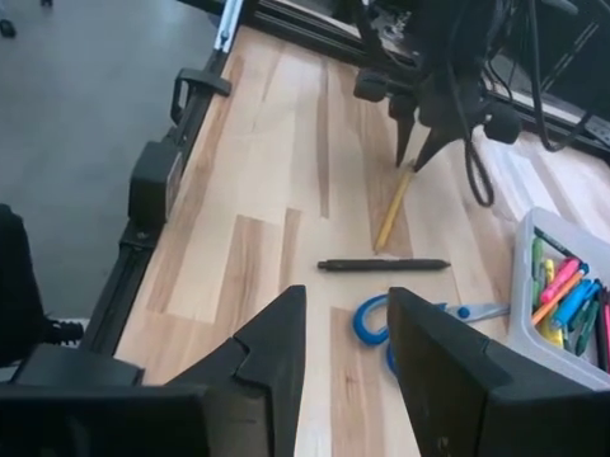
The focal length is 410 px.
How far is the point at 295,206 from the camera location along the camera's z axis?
1.308 feet

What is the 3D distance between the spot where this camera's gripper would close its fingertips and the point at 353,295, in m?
0.24

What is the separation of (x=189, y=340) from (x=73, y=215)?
48.28 inches

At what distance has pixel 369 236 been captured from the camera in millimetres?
407

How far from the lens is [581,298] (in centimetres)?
41.8

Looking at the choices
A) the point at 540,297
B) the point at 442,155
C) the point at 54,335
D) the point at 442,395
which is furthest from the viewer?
the point at 54,335

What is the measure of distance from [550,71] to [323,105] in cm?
431.0

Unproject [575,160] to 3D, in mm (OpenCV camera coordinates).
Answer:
(492, -124, 742)

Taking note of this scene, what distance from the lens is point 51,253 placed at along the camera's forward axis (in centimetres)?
119.2

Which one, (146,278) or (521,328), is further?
(521,328)

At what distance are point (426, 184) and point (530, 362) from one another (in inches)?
18.24

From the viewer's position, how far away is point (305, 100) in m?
0.54

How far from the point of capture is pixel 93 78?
1.80 m

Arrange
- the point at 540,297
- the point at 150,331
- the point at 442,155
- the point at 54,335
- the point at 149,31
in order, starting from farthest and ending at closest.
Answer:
the point at 149,31, the point at 54,335, the point at 442,155, the point at 540,297, the point at 150,331

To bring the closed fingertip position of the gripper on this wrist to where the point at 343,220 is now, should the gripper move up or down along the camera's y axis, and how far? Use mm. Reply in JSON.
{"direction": "up", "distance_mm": 27}

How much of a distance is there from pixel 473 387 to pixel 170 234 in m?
0.30

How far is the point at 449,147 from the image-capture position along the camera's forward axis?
1.951 feet

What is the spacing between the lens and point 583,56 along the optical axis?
3.72m

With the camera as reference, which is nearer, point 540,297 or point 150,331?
point 150,331

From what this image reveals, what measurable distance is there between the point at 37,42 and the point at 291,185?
2003 millimetres

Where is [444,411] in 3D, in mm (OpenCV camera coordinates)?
(25, 32, 72)

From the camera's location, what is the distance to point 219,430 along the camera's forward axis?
0.04 m

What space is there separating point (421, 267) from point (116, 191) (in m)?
1.29

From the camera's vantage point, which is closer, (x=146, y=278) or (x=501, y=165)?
(x=146, y=278)

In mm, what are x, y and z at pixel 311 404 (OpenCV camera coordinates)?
(5, 117, 272)

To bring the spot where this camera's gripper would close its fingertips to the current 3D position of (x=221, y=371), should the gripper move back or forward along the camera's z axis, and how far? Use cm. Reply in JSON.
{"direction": "back", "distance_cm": 4.7}

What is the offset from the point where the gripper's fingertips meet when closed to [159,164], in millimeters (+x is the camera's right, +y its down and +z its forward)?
(-116, -65, 187)
